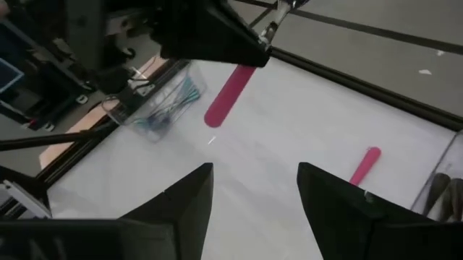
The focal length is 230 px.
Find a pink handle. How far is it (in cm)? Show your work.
Location: (219, 109)
Opposite edges: (221, 90), (237, 99)
Size in the image = sqrt((237 - 221)**2 + (99 - 90)**2) = 18 px
True size ~ 1.7 cm
Distance from the camera = focal length * true size / size in the image = 230 * 1.7 / 18 = 21.7 cm
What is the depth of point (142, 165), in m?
0.597
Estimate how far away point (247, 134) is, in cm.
53.5
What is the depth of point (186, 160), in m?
0.555
